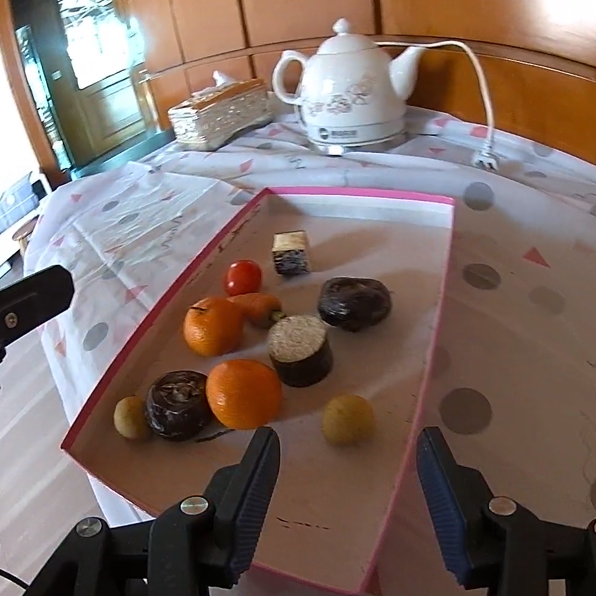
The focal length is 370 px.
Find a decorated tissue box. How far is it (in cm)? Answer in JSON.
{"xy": [221, 113], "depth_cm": 54.7}
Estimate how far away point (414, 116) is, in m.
0.49
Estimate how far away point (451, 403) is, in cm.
20.4
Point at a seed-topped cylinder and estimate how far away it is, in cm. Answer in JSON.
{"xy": [302, 349], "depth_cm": 20.1}
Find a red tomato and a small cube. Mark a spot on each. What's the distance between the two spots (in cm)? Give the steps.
Red tomato: at (243, 276), depth ≈ 26.1 cm
Small cube: at (291, 252), depth ≈ 26.4 cm
Gap across the image ≈ 3.9 cm
Depth gap = 26.4 - 26.1 = 0.3 cm
Total distance = √(gap across the image² + depth gap²) = √(3.9² + 0.3²) = 3.9 cm
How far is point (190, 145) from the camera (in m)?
0.59
